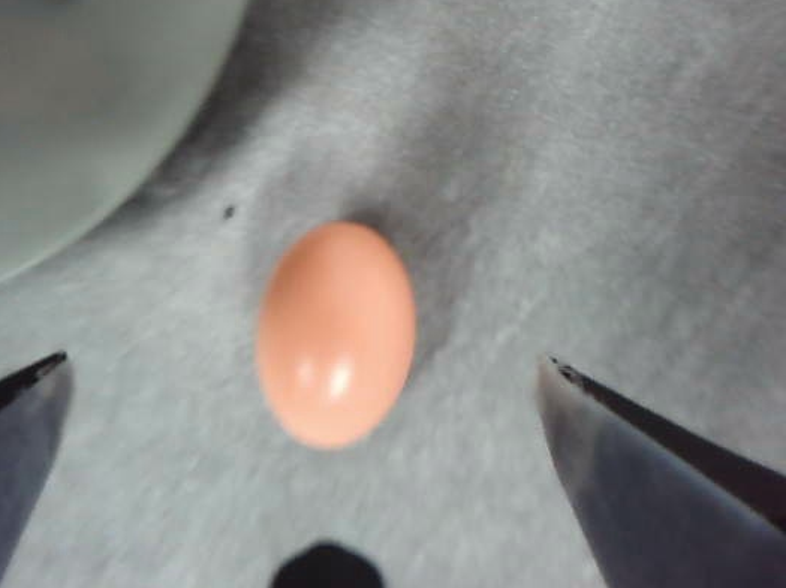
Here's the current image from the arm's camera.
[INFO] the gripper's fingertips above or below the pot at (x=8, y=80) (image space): Below
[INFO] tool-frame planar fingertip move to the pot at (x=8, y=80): Left 2.2 inches and up 2.2 inches
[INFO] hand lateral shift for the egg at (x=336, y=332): Right 0.2 inches
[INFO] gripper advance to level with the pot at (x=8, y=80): 0.3 inches
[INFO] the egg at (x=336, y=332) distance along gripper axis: 1.3 inches
